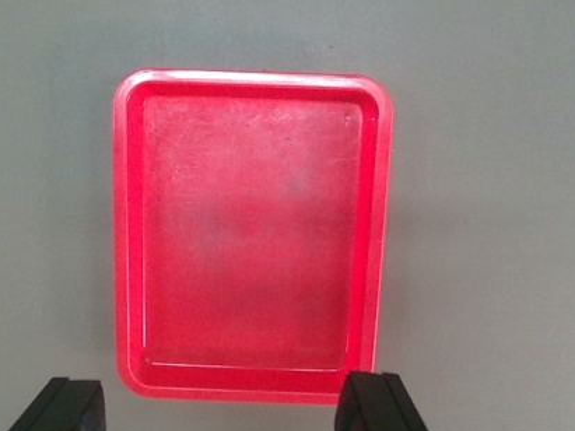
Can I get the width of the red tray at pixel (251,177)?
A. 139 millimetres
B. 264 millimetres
B. 264 millimetres
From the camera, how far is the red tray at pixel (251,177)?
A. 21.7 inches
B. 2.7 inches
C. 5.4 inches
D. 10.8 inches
A. 21.7 inches
